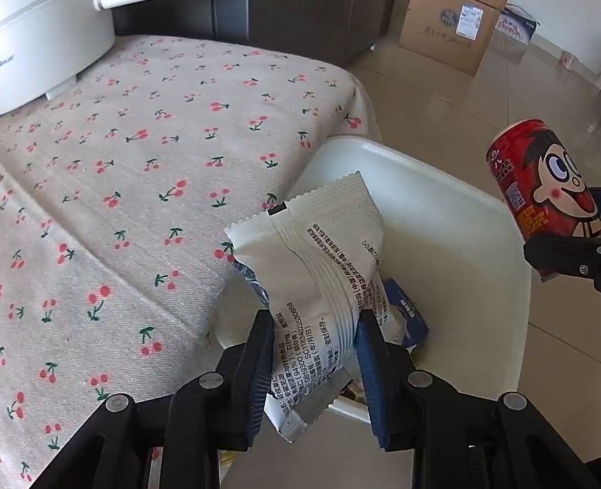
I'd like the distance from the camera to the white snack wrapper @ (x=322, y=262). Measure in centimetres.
12.8 centimetres or so.
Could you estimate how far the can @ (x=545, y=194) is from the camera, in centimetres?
It's roughly 12.5 centimetres from the lens.
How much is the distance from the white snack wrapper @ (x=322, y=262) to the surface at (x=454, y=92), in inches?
Somewhere around 42.5 inches.
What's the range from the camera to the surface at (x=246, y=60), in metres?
Close to 0.274 metres.
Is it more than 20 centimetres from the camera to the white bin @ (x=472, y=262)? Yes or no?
Yes.
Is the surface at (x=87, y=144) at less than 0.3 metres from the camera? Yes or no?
Yes.
